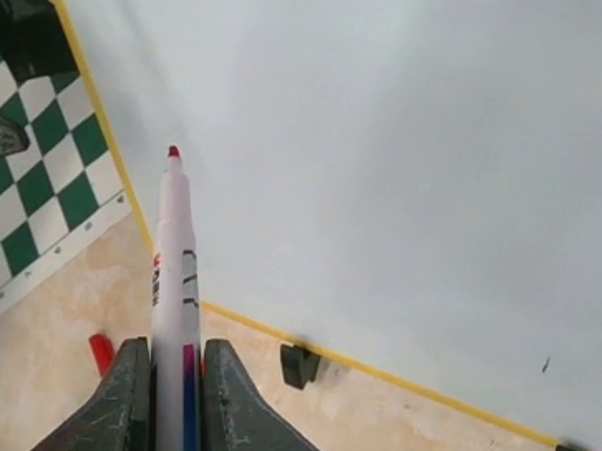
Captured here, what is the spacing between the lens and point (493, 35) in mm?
240

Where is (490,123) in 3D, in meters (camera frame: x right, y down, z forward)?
(0.064, -0.035, 0.260)

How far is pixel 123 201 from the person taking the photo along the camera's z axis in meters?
0.53

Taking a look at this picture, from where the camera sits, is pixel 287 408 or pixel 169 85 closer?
pixel 169 85

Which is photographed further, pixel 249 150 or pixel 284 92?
pixel 249 150

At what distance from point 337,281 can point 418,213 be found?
0.247 ft

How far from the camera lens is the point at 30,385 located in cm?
55.0

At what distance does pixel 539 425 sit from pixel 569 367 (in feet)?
0.16

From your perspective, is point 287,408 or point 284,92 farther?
point 287,408

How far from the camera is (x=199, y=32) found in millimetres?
309

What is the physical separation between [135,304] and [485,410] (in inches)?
10.18

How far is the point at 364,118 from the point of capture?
29.0cm

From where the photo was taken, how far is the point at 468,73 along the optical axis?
0.829 ft

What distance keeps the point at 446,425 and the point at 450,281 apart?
0.12 metres

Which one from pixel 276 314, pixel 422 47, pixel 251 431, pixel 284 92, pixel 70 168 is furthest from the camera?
pixel 70 168

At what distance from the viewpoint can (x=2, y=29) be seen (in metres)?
0.40

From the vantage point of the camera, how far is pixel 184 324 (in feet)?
0.47

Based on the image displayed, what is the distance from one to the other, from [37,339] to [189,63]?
32.4 cm

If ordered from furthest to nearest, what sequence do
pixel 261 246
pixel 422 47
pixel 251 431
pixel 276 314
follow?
pixel 276 314 > pixel 261 246 > pixel 422 47 > pixel 251 431

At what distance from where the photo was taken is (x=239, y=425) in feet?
0.31

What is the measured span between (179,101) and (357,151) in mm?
96

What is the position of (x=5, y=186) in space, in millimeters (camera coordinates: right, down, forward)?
(-254, -34, 592)

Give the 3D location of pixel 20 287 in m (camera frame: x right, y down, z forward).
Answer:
(-0.232, 0.051, 0.568)
